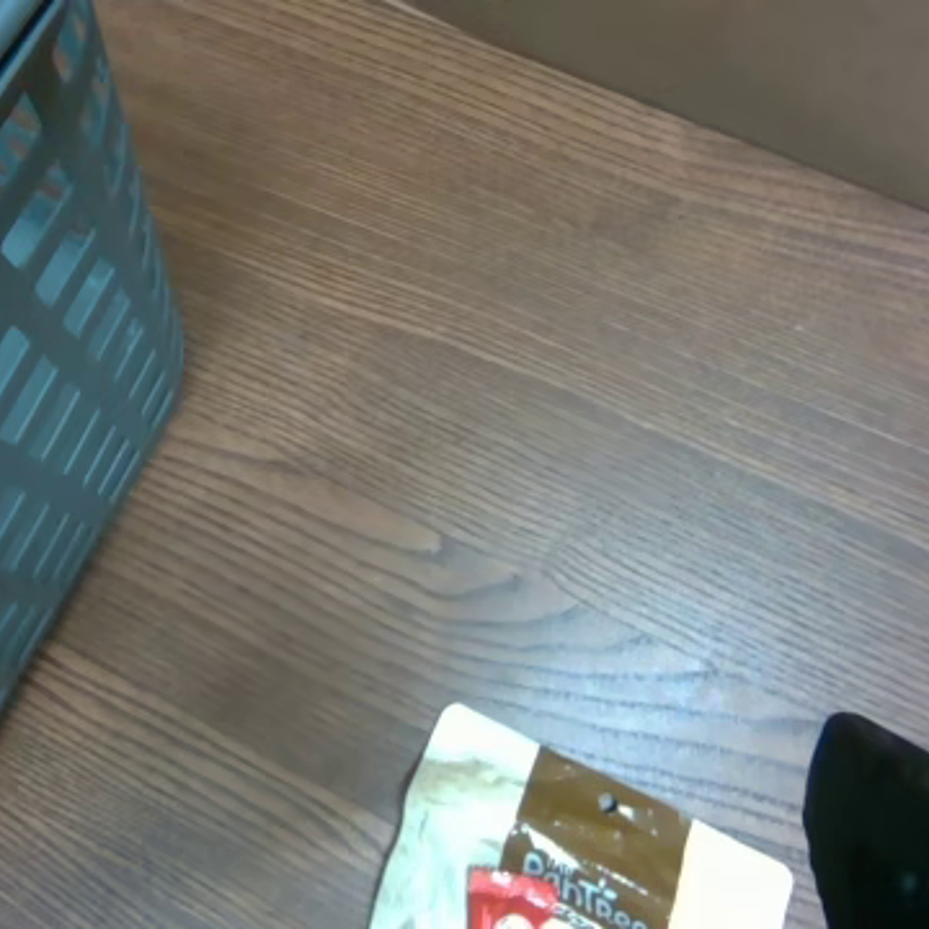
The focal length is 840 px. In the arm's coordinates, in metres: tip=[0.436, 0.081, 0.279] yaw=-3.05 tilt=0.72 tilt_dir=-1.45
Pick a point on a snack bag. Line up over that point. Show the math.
Snack bag: pixel (512, 811)
Where the gripper would land: (362, 714)
Gap right in the picture ≈ 0.063 m
Gap up in the picture ≈ -0.039 m
Picture right, in the arm's axes = (cos(yaw), sin(yaw)) = (cos(-3.05), sin(-3.05)) = (-0.996, -0.091)
Picture up, in the arm's axes = (-sin(yaw), cos(yaw)) = (0.091, -0.996)
Move = gap right × picture right + gap up × picture up = 0.063 × (-0.996, -0.091) + (-0.039) × (0.091, -0.996) = (-0.066, 0.033) m
Target = tip + move = (0.436, 0.081) + (-0.066, 0.033) = (0.370, 0.114) m
Length of the move = √((-0.066)² + 0.033²) = 0.074 m
Lined up before moving (within 0.02 m)? 0.074 ≥ 0.02, so no
